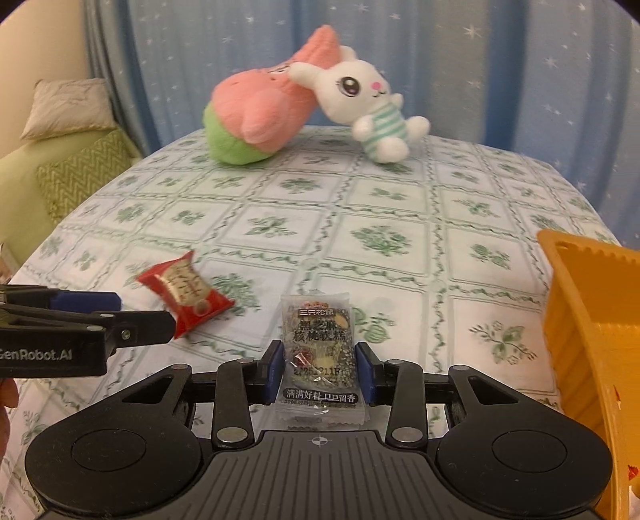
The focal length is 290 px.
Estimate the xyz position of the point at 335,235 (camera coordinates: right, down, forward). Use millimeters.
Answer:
(15, -36, 257)

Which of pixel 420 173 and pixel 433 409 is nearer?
pixel 433 409

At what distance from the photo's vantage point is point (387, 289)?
0.210 meters

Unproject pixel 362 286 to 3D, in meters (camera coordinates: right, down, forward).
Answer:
(0.031, 0.007, 0.213)

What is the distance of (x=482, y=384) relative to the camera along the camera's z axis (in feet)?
0.246

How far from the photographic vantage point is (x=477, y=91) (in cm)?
40.3

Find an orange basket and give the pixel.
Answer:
(588, 320)

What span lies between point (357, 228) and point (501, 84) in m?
0.511

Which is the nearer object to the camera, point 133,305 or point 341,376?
point 341,376

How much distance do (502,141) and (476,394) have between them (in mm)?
636

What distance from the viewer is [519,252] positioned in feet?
0.764

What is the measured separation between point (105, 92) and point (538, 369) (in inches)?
59.79

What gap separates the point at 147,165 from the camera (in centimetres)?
43.9

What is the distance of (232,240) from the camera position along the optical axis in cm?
25.9

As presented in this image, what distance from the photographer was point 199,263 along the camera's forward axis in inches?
9.47

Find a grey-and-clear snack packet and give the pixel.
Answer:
[318, 352]

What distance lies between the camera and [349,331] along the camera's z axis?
0.463 feet

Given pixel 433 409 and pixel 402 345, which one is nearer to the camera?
pixel 433 409

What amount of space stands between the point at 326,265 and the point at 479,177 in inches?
10.80

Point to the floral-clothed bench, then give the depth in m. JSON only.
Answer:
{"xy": [384, 240], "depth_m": 0.250}
